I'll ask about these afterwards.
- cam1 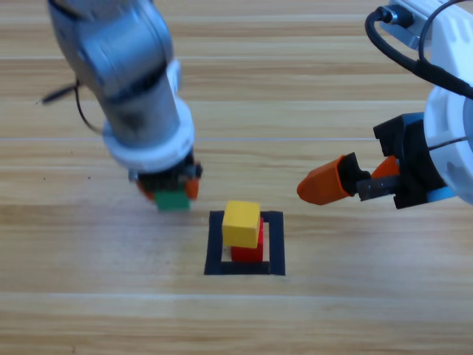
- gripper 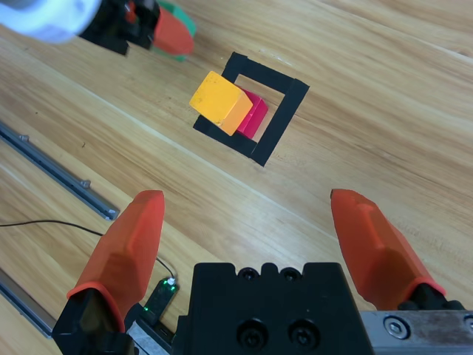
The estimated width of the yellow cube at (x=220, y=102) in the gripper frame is 5.2 centimeters.
